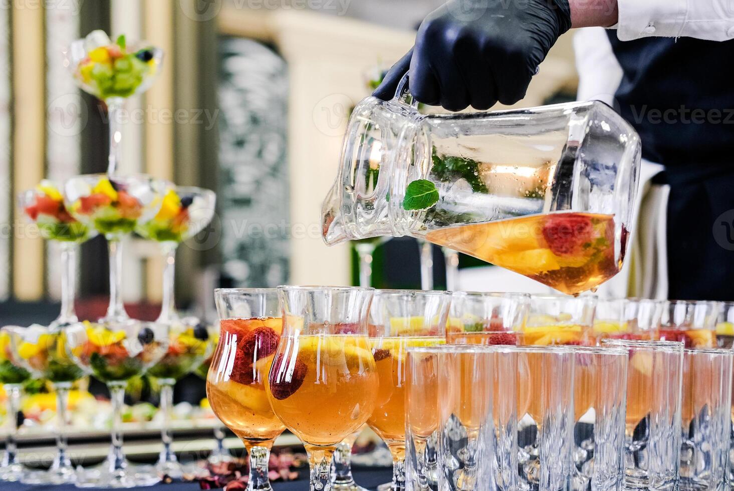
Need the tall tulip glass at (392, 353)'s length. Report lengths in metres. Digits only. 0.163
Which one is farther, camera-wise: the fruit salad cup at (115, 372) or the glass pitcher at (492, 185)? fruit salad cup
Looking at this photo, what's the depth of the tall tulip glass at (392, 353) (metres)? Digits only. 1.015
